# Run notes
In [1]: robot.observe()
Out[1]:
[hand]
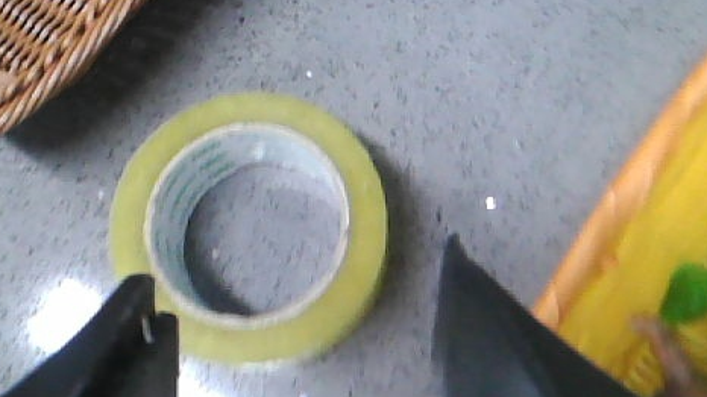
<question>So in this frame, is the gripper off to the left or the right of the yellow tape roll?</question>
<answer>right</answer>
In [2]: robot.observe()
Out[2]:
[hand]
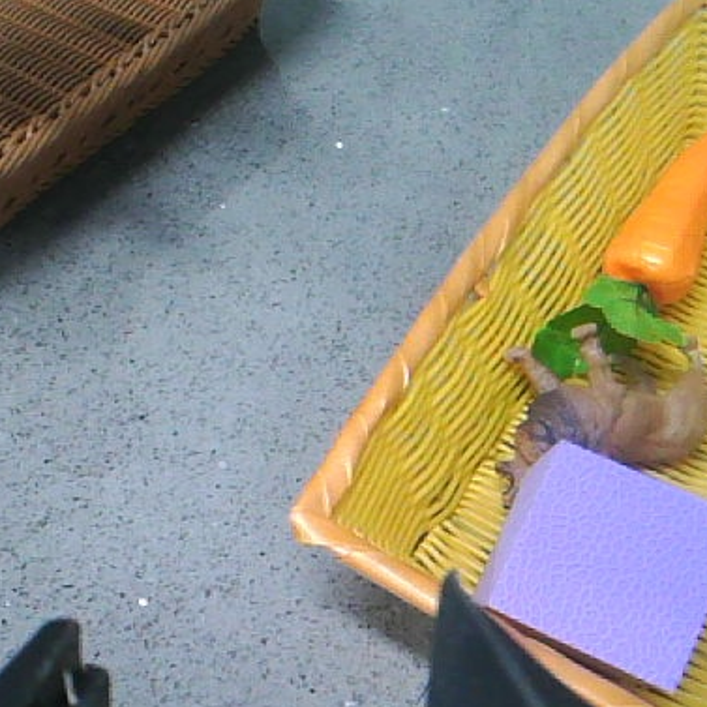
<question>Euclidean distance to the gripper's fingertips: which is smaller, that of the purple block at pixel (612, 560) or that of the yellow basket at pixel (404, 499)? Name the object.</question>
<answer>the purple block</answer>
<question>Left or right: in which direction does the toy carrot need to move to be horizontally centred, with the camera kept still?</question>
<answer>left</answer>
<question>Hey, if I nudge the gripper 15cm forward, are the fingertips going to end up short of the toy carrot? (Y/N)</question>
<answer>Y</answer>
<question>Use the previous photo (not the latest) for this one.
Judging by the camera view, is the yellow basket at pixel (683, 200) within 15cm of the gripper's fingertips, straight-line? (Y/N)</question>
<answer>N</answer>
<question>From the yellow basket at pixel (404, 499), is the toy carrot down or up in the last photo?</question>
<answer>up</answer>
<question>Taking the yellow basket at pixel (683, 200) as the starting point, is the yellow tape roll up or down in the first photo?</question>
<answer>up</answer>
